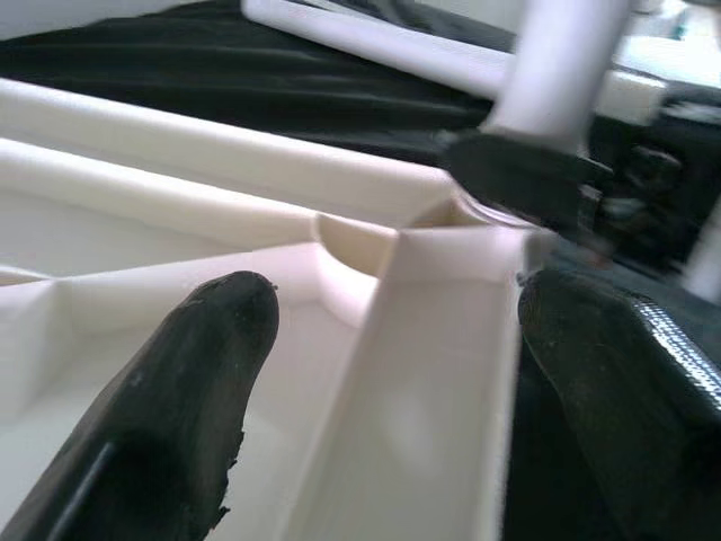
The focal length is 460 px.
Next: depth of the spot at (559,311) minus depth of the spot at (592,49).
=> -0.088 m.
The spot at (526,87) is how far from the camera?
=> 0.190 m.
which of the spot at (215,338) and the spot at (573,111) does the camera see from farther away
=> The spot at (573,111).
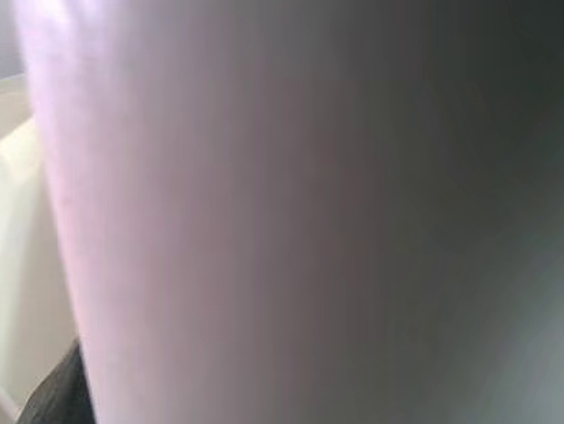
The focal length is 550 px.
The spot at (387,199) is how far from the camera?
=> 0.045 m.
